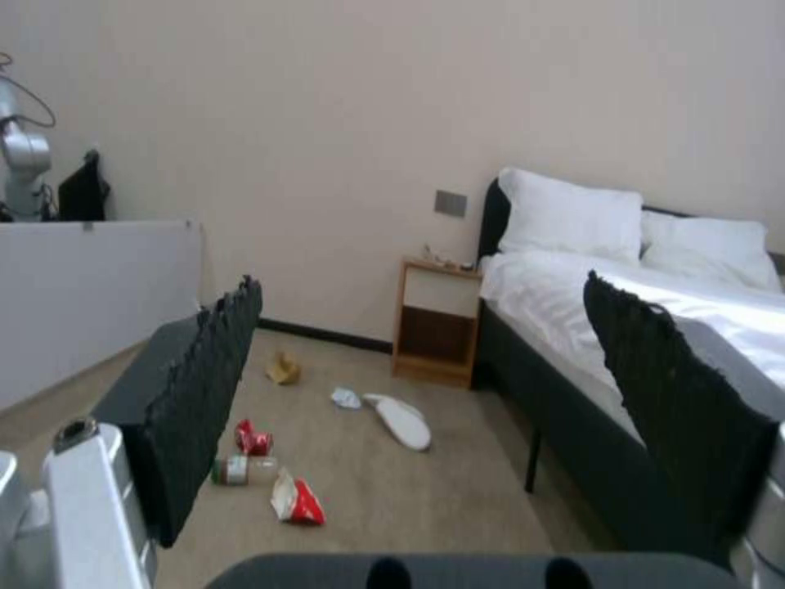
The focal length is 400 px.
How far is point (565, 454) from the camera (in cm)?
106.6
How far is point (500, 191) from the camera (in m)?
2.086
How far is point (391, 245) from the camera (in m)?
2.201
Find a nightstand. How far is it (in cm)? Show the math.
Position in the image: (437, 320)
Edges: (396, 317), (477, 327)
Size in the image = √((477 - 396)² + (327 - 317)²) = 82 px
Physical size ≈ 40.8 cm
Depth = focal length × physical size / size in the image = 400 × 40.8 / 82 = 199.0 cm
